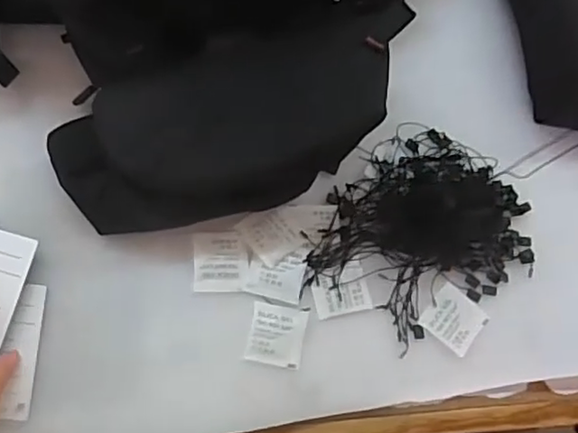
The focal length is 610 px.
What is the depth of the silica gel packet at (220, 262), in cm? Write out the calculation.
Edge pixels: (221, 232), (221, 293)
Actual size ≈ 4.3 cm
Size in the image = 293 - 232 = 61 px
Distance from the camera = focal length * actual size / size in the image = 610 * 4.3 / 61 = 43.0 cm
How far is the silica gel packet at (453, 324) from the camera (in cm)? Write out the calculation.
Edge pixels: (434, 286), (485, 325)
Actual size ≈ 4.7 cm
Size in the image = sqrt((485 - 434)^2 + (325 - 286)^2) = 64 px
Distance from the camera = focal length * actual size / size in the image = 610 * 4.7 / 64 = 44.8 cm
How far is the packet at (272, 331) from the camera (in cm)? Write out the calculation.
Edge pixels: (282, 306), (269, 365)
Actual size ≈ 4.2 cm
Size in the image = sqrt((282 - 269)^2 + (365 - 306)^2) = 60 px
Distance from the camera = focal length * actual size / size in the image = 610 * 4.2 / 60 = 42.7 cm
